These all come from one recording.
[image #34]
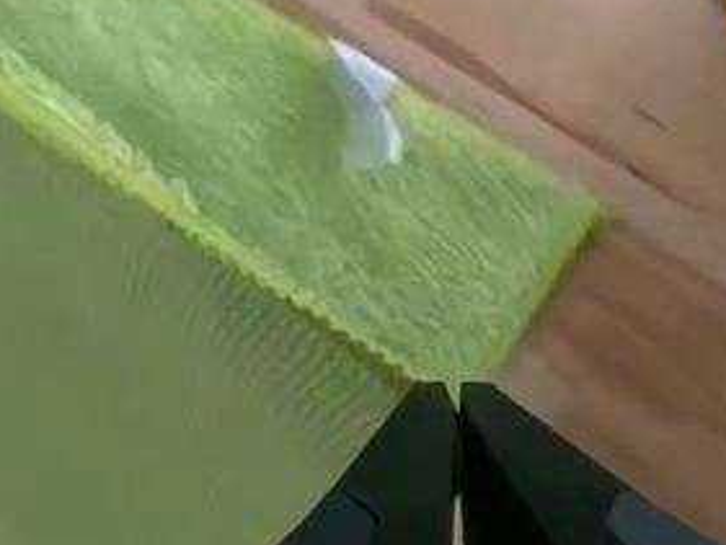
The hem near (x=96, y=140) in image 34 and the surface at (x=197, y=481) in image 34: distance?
9.0 cm
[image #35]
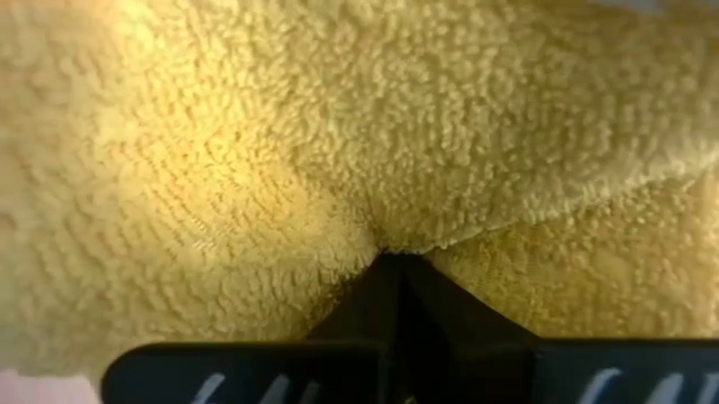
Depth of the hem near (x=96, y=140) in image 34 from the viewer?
21.6 cm
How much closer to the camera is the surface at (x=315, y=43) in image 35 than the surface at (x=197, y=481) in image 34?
10.2 cm
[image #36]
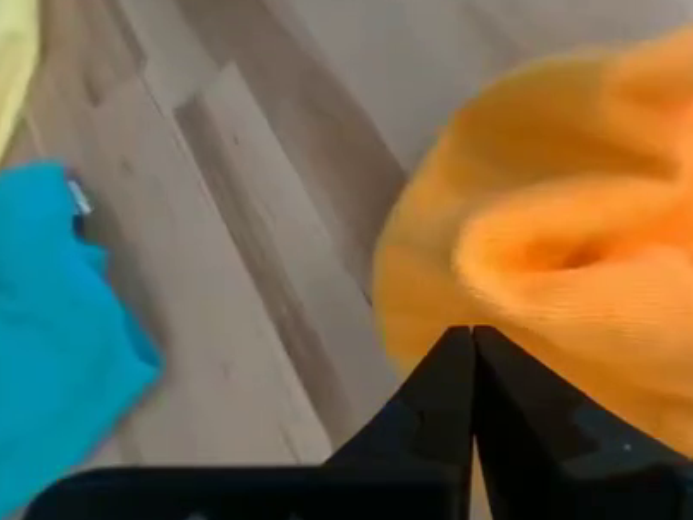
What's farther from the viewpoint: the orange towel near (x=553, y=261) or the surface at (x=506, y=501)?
the orange towel near (x=553, y=261)
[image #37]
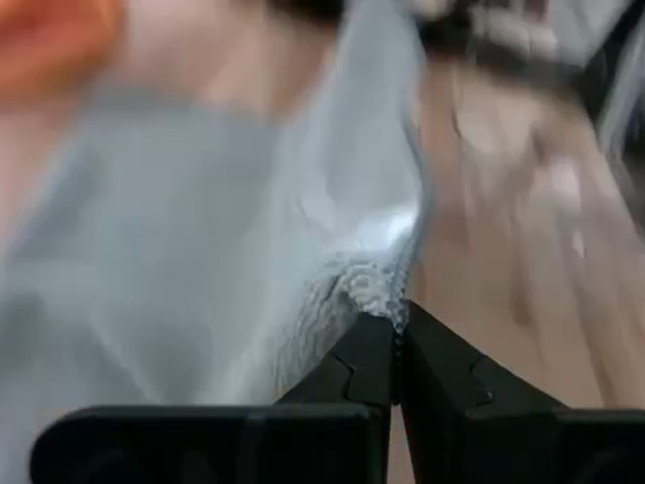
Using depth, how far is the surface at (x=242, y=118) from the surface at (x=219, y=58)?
9.1 cm
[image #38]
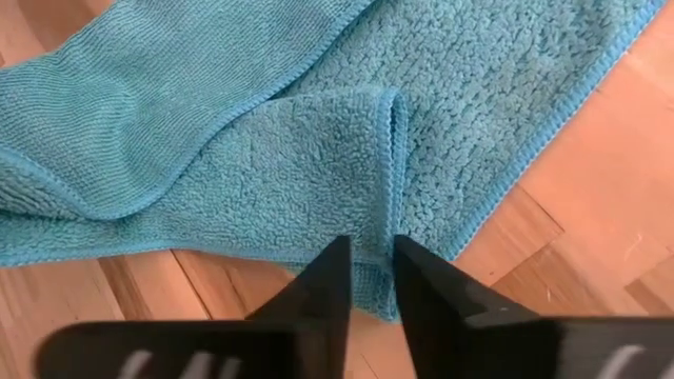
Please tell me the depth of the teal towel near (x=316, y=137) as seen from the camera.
12.6 cm
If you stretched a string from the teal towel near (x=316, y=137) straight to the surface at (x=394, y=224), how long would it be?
4.3 cm
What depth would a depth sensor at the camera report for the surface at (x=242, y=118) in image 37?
37.2 cm
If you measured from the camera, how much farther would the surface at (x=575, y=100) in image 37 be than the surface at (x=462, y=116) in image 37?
6.9 cm
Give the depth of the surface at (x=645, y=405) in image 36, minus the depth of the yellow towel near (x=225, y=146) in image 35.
6.2 cm
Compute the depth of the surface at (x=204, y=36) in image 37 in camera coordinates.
43.9 cm
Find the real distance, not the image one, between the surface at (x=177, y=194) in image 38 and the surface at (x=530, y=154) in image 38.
14.1 cm
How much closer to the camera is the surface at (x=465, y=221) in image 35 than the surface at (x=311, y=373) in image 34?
9.1 cm
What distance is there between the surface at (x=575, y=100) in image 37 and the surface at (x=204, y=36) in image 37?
44.1 cm
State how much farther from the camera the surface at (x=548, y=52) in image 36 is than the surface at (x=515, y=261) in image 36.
6.6 cm
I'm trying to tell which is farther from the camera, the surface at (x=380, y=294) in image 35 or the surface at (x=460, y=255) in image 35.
the surface at (x=460, y=255) in image 35
